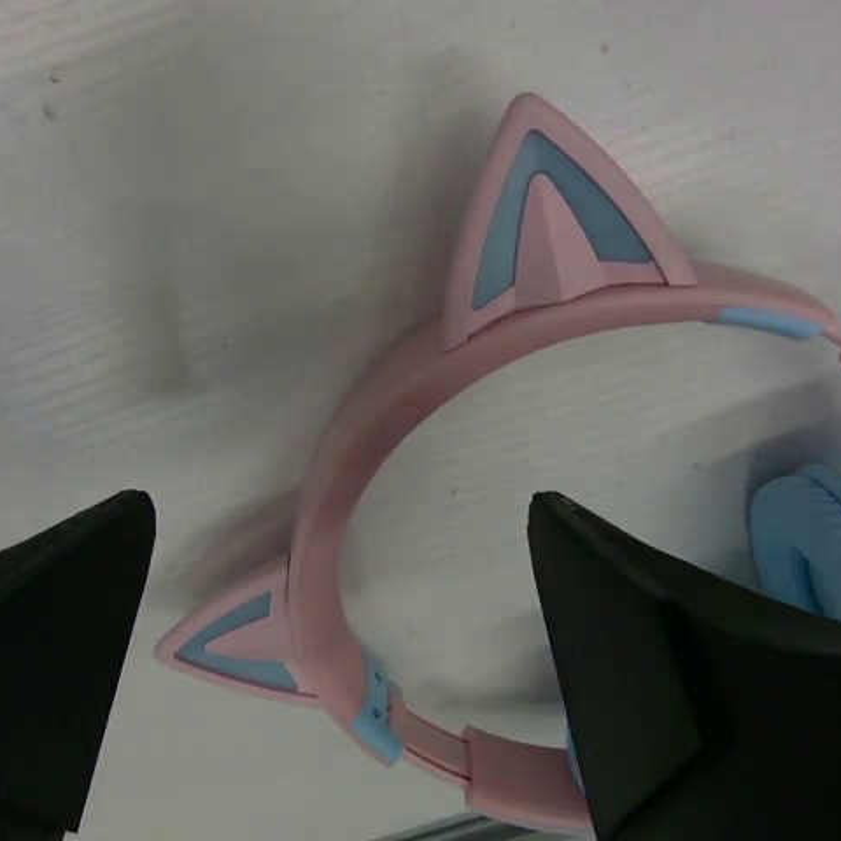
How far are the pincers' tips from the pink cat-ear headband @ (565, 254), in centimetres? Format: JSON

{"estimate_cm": 7.0}

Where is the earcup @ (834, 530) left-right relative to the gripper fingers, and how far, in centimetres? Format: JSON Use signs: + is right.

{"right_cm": 12.6}

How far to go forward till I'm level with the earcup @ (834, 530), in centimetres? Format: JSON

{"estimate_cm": 0.8}

